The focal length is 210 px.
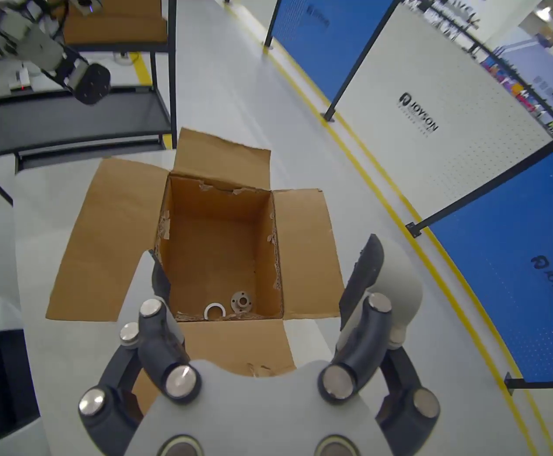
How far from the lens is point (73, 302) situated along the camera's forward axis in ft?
0.883

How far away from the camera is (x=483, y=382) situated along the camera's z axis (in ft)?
4.382

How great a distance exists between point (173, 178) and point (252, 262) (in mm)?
283

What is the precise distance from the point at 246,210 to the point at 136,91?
104.2 centimetres

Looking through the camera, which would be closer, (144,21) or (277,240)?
(277,240)

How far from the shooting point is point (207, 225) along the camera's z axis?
0.573 m

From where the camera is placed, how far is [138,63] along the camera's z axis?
5.628 ft

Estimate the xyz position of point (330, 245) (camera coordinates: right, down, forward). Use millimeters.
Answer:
(107, 41, 429)

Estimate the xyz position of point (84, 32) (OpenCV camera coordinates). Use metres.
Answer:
(-0.568, -0.582, 0.532)

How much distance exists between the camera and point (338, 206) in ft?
5.661

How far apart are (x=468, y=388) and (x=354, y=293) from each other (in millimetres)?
1997

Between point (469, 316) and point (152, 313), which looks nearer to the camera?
point (152, 313)

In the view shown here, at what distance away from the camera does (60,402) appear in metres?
0.321

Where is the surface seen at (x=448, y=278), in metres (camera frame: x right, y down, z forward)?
(1.395, 0.417, 1.683)

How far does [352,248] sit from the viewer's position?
1.556 meters

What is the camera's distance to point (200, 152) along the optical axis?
0.482 m

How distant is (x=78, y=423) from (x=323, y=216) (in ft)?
1.963

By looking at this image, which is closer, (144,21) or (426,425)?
(426,425)

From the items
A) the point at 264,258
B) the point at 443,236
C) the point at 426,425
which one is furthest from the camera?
the point at 443,236

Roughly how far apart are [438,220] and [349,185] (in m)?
0.757

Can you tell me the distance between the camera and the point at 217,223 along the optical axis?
58.5cm

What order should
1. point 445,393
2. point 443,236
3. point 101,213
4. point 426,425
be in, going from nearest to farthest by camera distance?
point 426,425, point 101,213, point 445,393, point 443,236

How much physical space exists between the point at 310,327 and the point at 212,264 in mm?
296
